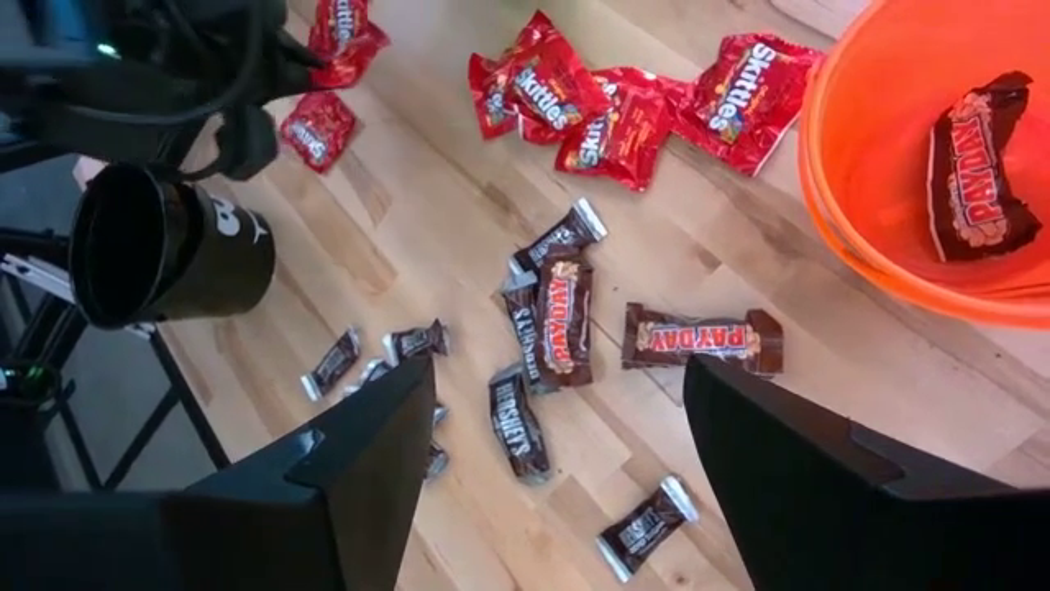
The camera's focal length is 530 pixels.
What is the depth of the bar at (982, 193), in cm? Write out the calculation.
Actual size ≈ 8.7 cm
Edge pixels: (975, 87), (987, 259)
Size in pixels = √((987 - 975)² + (259 - 87)²) = 172 px
Depth = focal length · actual size / size in pixels = 530 · 8.7 / 172 = 26.8 cm
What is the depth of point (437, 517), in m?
0.417
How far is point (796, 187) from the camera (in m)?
0.322
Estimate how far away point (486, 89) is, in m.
0.413
